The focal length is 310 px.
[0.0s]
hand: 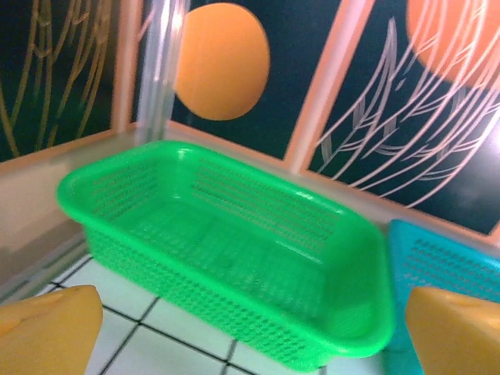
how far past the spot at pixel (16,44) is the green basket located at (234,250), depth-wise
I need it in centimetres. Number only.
17.2

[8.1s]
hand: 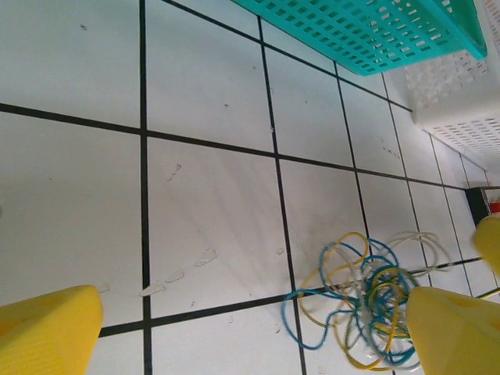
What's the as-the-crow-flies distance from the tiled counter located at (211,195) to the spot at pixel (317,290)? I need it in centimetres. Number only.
10.5

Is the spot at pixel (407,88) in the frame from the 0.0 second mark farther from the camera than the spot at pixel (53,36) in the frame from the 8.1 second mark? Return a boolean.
true

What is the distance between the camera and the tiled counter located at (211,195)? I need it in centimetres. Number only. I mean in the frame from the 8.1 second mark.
18.9

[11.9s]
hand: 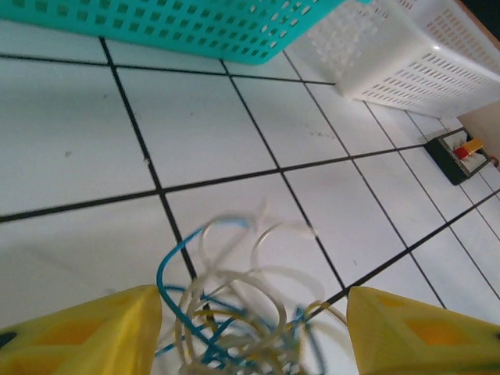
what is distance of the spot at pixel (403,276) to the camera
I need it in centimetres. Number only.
25.3

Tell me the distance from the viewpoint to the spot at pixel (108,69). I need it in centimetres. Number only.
20.6

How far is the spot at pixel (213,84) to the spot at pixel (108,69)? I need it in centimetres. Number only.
8.1

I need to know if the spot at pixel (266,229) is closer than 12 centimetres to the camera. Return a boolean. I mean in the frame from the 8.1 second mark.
false

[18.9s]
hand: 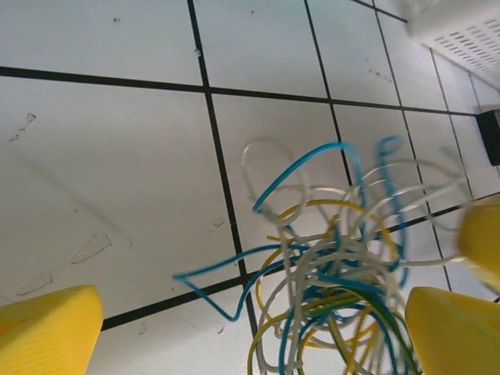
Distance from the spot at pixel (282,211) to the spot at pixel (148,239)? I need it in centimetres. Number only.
7.7

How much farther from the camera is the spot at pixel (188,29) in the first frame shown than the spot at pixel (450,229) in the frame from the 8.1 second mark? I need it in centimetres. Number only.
9.8

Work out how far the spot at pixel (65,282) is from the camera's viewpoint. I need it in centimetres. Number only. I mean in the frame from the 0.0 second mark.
33.7

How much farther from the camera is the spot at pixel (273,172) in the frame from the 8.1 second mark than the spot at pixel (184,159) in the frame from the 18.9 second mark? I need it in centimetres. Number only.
7.7

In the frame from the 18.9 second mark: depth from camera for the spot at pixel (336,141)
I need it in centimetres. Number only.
21.6

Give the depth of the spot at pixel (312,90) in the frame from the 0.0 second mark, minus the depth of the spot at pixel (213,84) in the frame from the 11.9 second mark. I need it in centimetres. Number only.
22.0

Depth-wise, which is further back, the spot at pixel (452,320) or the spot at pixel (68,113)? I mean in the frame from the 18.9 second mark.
spot at pixel (68,113)

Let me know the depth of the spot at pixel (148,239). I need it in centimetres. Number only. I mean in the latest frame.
13.2

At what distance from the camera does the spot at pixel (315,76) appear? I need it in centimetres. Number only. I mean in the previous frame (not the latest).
35.6

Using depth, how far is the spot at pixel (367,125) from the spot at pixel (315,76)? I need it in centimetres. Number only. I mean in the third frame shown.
8.2

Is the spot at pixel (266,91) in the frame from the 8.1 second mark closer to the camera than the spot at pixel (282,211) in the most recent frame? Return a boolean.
false

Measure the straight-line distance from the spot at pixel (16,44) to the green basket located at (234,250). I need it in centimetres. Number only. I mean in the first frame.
34.5

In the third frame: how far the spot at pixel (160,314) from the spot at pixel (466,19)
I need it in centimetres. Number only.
70.5

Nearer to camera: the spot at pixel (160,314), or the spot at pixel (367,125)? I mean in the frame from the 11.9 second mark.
spot at pixel (160,314)

